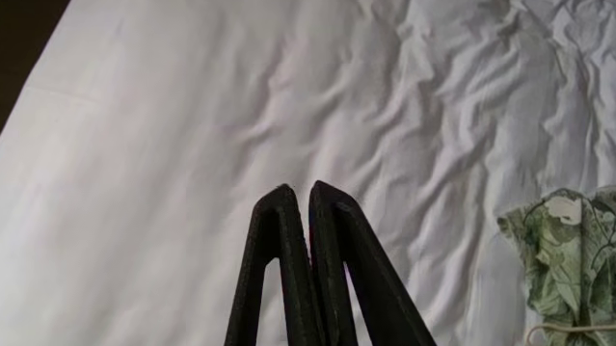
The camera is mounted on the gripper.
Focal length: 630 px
Which of point (190, 189) and point (274, 16) is at the front, depth-wise?
Answer:
point (190, 189)
Checking: how far is point (485, 21) from my camera right now? Measure in cm.
Answer:
Roughly 78.5 centimetres from the viewpoint.
Can you tell how far point (173, 247) is from the camera? Measure in cm.
Answer:
56.7 centimetres, roughly.
What's the depth to point (240, 13)? Measure in cm.
Answer:
I'd estimate 70.0 centimetres.
Between point (274, 16) and point (173, 247), how far is it? Measure in cm.
Answer:
Looks like 29.6 centimetres.
What's the length of the vector from point (190, 189) to point (504, 211)? Measure in cm.
Answer:
roughly 33.4 centimetres
